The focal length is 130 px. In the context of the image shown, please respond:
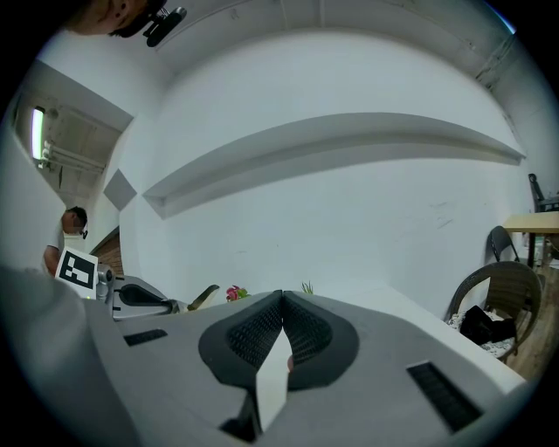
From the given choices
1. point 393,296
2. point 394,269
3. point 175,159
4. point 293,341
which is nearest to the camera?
point 293,341

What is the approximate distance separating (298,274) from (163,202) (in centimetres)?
99.4

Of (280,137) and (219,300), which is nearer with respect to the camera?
(280,137)

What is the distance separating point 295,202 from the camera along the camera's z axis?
57.4 cm

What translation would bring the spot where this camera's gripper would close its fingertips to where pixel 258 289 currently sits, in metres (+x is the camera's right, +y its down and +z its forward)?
(-0.106, 0.251, 0.471)

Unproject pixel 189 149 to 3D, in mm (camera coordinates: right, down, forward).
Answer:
(-453, -369, 520)

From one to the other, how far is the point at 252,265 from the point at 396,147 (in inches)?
37.12

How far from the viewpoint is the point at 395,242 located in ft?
1.587

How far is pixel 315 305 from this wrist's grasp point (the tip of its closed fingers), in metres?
0.040

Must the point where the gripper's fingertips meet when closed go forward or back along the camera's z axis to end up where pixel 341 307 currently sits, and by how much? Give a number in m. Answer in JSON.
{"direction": "back", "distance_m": 0.033}

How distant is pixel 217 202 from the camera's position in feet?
2.121

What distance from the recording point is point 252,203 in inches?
23.98

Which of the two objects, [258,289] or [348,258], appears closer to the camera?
[348,258]

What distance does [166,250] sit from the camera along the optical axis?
705 millimetres

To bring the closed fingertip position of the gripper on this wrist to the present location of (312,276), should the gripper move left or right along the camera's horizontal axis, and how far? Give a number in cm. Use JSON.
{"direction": "right", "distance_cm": 13.7}

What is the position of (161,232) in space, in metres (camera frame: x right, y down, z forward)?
(-0.816, 0.054, 0.707)

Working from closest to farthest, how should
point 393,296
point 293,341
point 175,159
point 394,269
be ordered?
1. point 293,341
2. point 393,296
3. point 394,269
4. point 175,159

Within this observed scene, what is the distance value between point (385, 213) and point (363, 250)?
0.639ft

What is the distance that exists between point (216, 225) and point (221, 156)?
1.119ft

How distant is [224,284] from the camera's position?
611 millimetres

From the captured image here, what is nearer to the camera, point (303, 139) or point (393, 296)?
point (393, 296)

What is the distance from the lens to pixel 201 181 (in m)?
0.677

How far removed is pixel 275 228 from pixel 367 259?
42.6 cm

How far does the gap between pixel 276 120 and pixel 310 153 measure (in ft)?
0.715

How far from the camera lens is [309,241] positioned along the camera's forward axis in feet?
1.813

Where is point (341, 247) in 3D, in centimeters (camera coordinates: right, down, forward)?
(24.9, 9.7, 52.7)

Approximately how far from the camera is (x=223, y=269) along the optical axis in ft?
2.021
